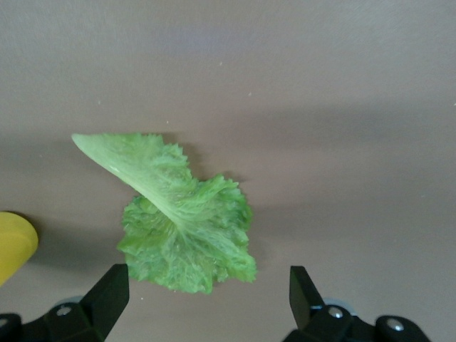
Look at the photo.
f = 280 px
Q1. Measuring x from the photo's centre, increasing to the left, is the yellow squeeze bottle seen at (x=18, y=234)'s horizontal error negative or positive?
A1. positive

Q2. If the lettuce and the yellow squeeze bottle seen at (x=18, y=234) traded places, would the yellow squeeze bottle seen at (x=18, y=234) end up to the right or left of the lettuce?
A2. right

